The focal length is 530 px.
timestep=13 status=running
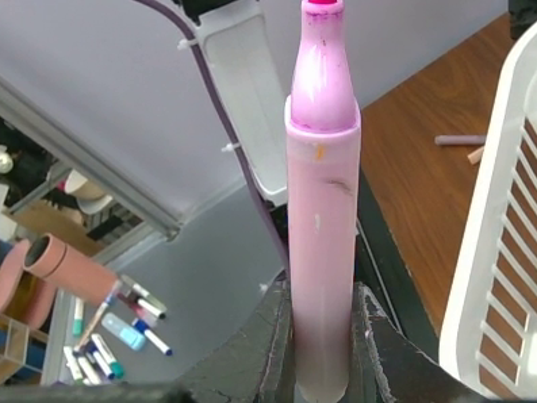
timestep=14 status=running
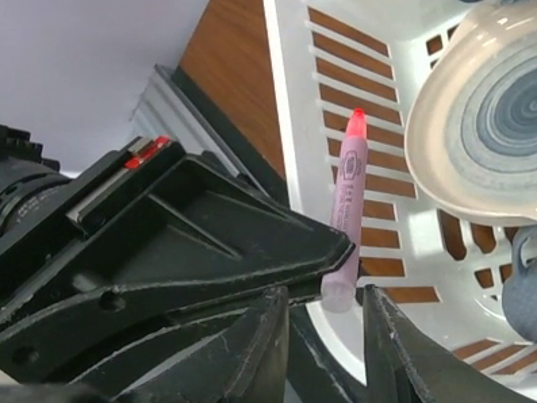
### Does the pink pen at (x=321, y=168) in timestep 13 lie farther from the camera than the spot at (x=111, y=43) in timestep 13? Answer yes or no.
no

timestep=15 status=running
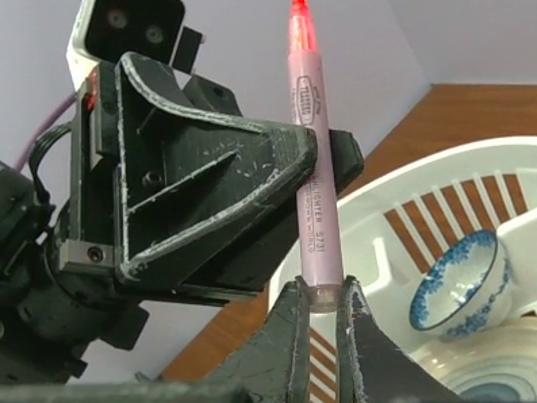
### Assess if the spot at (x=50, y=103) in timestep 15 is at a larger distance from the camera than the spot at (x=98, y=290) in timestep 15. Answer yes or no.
yes

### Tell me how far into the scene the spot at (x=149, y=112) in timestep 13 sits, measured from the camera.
79.7 cm

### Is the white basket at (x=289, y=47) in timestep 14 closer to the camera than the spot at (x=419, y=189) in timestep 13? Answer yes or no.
yes

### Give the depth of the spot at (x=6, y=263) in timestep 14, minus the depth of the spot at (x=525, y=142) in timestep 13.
-27.9 cm

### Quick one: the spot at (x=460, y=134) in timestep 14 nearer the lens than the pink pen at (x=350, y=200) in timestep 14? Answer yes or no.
no

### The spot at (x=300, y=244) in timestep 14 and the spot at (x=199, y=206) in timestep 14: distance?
4.9 cm

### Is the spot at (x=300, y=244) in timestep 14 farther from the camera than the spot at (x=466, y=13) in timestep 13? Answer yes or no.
no

